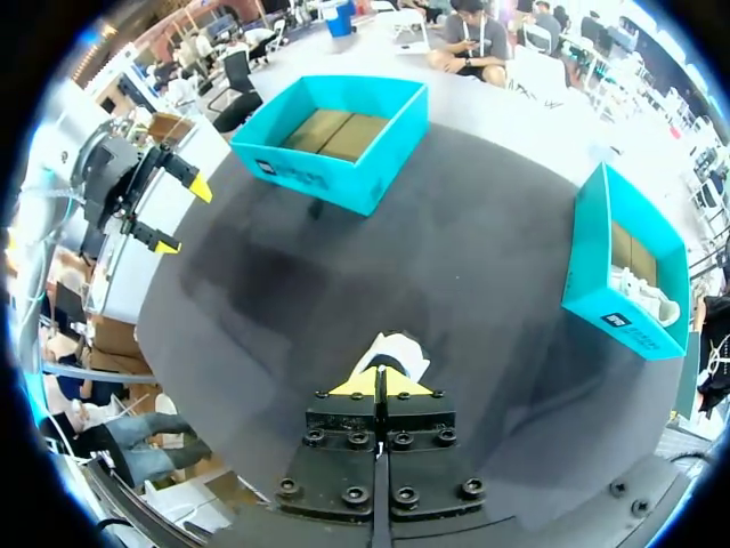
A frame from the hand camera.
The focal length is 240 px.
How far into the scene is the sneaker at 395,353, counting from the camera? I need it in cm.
Approximately 27.5 cm

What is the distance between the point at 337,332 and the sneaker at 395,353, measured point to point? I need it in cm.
Approximately 15.4 cm

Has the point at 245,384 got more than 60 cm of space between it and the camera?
Nope

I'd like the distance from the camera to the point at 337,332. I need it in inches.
Approximately 15.7 in

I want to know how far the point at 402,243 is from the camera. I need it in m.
Approximately 0.429 m

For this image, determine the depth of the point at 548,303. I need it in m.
Approximately 0.365 m

